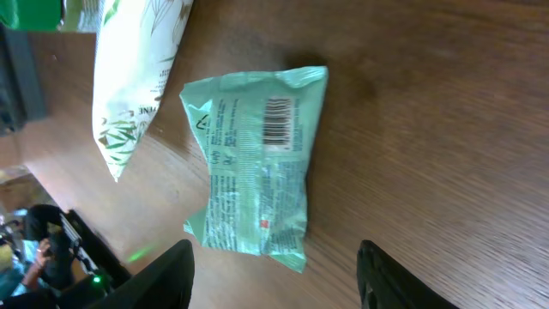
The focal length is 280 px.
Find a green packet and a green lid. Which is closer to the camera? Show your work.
Green packet: at (252, 110), depth ≈ 13.7 cm
Green lid: at (31, 15), depth ≈ 16.6 cm
Comparison: 13.7 < 16.6
Answer: green packet
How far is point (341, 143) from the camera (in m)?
0.151
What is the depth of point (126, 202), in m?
0.380
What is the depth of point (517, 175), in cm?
10.8
